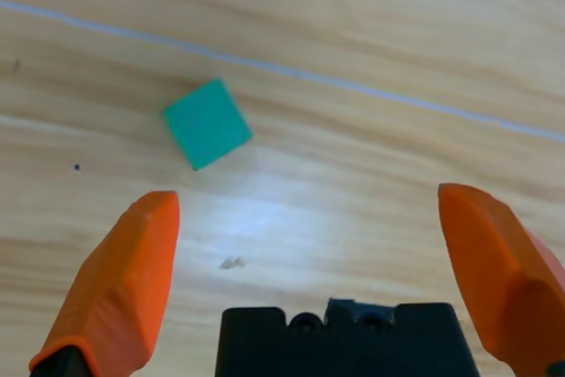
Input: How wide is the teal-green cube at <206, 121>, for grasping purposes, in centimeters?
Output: 4.0 centimeters.
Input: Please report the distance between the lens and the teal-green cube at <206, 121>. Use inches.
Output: 10.1 inches.
